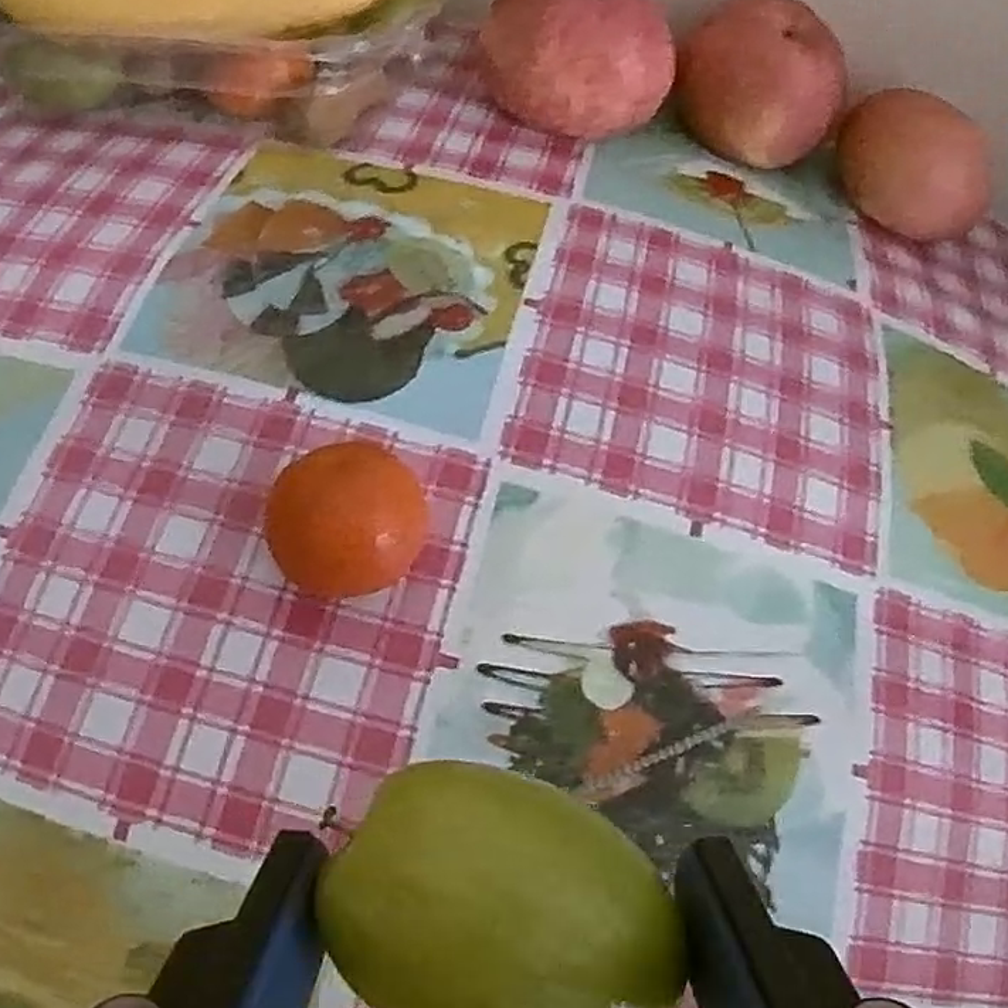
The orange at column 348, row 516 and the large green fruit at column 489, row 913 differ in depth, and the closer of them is the large green fruit.
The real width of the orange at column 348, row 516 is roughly 0.038 m.
